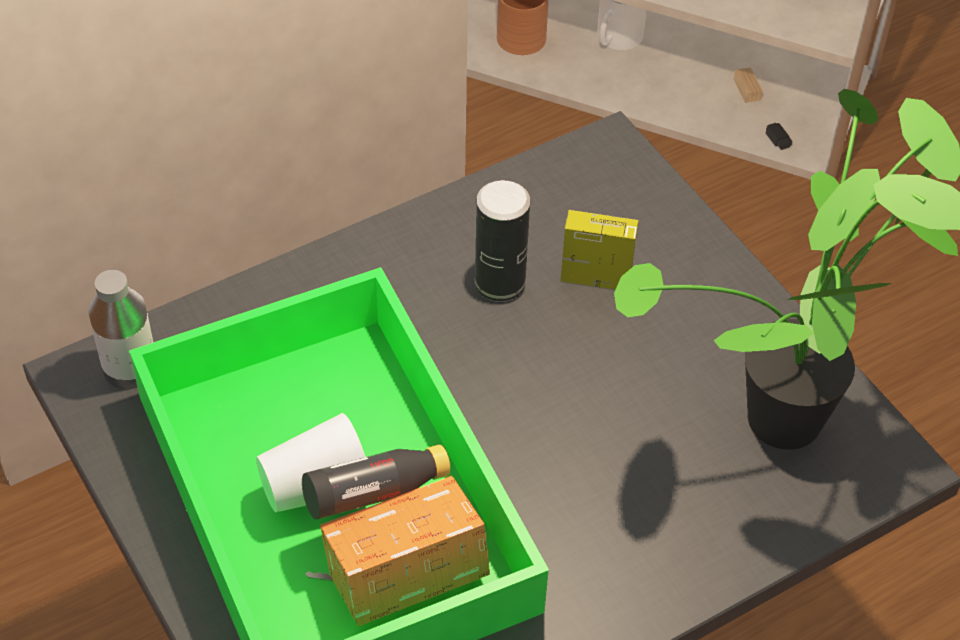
Input: Tell me the distance from the viewpoint to the box at (405, 550).
Output: 1.50 meters
Input: What's the camera depth reading for the point at (202, 376)?
Output: 1.71 meters
Input: which one closer to camera, the point at (30, 112) or the can at (501, 240)?
Output: the can at (501, 240)
